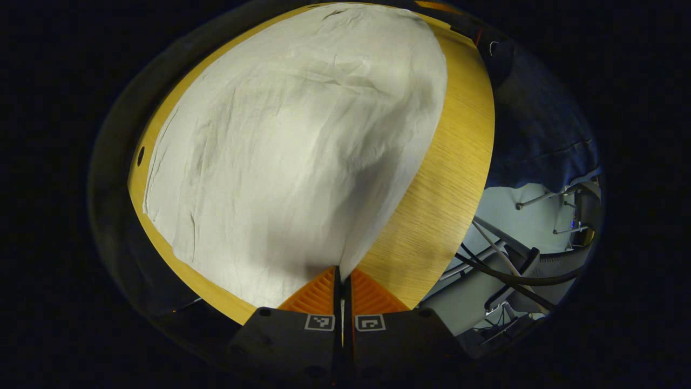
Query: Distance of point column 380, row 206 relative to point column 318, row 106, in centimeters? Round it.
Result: About 11 cm
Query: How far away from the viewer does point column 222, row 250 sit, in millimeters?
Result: About 147 mm
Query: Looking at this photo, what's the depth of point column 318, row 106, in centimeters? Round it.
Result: About 13 cm
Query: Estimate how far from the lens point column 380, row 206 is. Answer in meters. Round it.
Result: About 0.13 m
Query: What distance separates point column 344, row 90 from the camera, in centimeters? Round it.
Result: About 13 cm
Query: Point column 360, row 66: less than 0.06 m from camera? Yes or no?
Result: No
